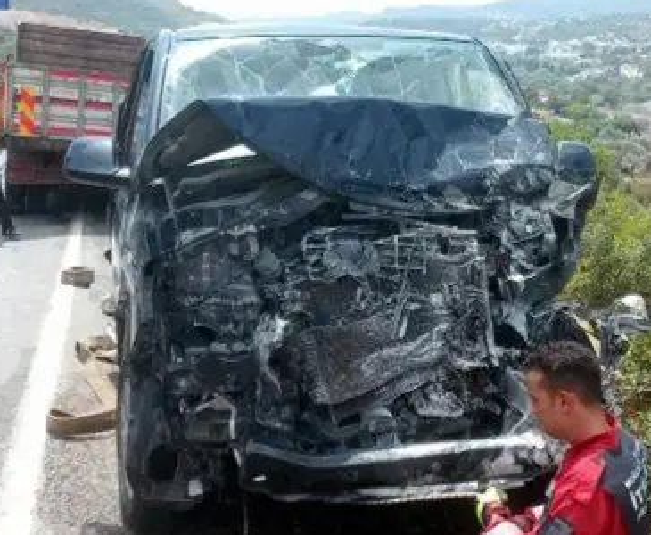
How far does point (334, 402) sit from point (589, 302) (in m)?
5.63

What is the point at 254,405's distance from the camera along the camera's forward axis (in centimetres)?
387

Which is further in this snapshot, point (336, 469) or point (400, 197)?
point (400, 197)

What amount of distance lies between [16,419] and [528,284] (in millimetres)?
3007

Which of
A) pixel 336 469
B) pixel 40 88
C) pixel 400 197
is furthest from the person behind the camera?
pixel 40 88

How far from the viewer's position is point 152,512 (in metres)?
4.23

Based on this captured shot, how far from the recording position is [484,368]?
412 cm

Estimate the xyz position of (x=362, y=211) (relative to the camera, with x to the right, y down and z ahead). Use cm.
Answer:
(15, -23, 432)

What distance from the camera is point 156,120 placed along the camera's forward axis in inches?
194

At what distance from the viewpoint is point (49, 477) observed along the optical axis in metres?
5.06

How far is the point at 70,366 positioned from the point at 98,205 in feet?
25.1

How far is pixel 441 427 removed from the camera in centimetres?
403

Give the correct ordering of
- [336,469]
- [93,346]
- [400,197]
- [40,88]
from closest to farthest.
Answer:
[336,469]
[400,197]
[93,346]
[40,88]

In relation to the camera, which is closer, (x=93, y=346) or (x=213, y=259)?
(x=213, y=259)

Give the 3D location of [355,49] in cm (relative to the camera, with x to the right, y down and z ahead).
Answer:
(16, -115, 557)

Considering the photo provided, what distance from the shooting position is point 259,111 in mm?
4258

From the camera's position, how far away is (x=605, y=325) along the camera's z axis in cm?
481

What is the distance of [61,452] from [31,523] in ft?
2.71

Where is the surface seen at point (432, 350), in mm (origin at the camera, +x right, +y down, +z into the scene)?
(419, 324, 4080)

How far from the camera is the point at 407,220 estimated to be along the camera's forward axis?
4327 millimetres

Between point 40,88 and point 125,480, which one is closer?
point 125,480

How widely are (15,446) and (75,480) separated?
1.96 ft

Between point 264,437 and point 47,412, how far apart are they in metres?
2.44
